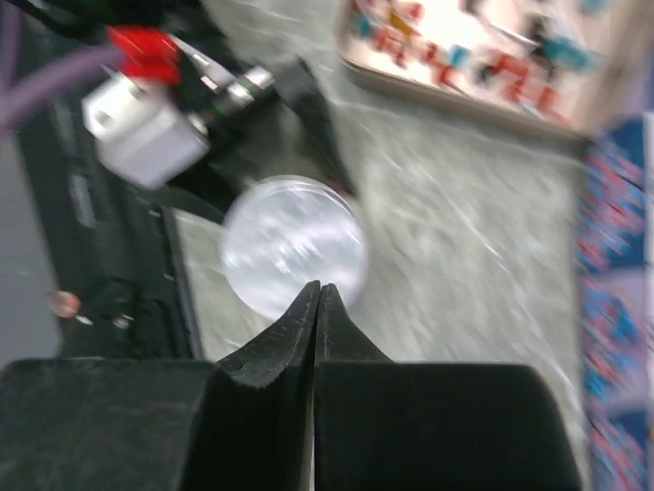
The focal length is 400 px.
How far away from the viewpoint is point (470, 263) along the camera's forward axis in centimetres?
32.7

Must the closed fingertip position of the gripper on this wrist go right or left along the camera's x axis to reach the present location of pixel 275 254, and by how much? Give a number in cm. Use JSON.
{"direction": "left", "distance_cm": 2.9}

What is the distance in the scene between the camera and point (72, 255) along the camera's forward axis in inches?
14.35

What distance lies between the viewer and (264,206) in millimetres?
228

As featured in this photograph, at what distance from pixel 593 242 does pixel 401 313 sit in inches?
6.26

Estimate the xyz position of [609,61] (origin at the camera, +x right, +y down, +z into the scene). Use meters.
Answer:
(0.197, -0.130, 0.285)

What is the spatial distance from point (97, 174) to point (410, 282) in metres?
0.29

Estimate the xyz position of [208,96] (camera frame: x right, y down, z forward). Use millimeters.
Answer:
(-74, -86, 235)

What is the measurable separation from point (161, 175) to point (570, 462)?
0.647 feet

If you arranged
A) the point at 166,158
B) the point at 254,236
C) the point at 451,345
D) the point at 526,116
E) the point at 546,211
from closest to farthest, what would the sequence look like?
the point at 166,158
the point at 254,236
the point at 526,116
the point at 546,211
the point at 451,345

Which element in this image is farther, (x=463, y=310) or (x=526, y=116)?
(x=463, y=310)

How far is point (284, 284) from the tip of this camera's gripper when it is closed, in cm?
9.3

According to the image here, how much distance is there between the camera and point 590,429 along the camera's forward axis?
335 millimetres

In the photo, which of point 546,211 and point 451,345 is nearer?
point 546,211

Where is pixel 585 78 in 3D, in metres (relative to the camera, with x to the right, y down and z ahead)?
(0.181, -0.120, 0.288)

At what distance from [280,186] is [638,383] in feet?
1.08

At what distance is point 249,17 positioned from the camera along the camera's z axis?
0.31 m

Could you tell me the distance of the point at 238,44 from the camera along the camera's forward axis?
1.037 feet

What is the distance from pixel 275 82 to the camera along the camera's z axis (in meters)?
0.22

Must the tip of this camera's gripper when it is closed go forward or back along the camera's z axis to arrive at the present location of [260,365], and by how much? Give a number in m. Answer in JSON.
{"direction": "back", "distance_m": 0.074}

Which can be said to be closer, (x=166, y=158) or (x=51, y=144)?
(x=166, y=158)

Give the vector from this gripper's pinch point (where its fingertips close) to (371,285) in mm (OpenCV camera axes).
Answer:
(36, 17, 191)

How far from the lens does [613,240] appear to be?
30.7 cm

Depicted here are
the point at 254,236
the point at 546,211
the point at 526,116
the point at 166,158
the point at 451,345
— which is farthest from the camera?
the point at 451,345

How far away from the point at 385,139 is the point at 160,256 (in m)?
0.22

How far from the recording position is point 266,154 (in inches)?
13.00

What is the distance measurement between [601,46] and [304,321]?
0.31 metres
